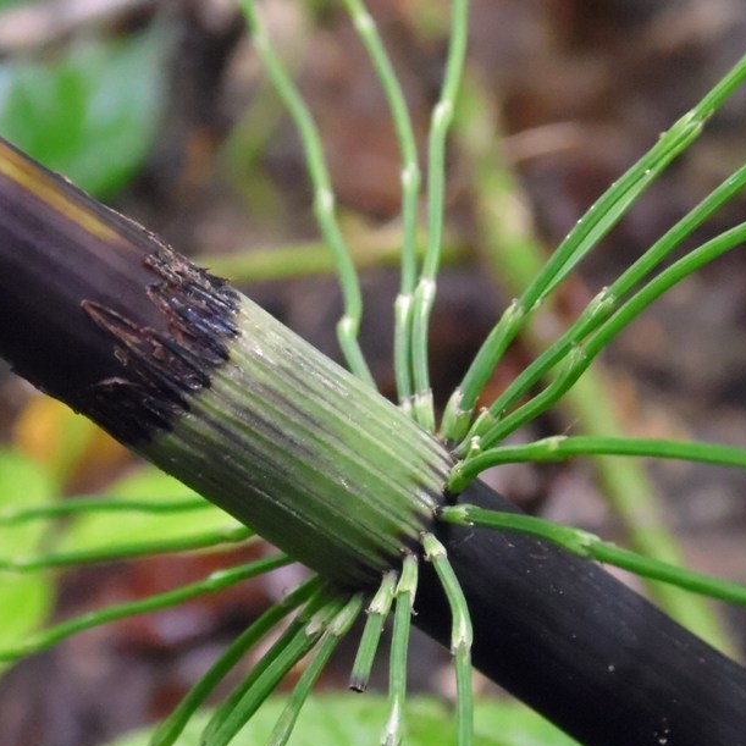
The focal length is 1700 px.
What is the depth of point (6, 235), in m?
0.090
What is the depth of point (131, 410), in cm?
9.3
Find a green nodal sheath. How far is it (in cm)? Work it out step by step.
Pixel: (307, 453)
Edges: (208, 383), (419, 535)
Size in the image = sqrt((419 - 208)**2 + (535 - 383)**2) = 260 px
True size ~ 1.5 cm
Distance = focal length * true size / size in the image = 1700 * 1.5 / 260 = 9.8 cm
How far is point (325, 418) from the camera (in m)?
0.096
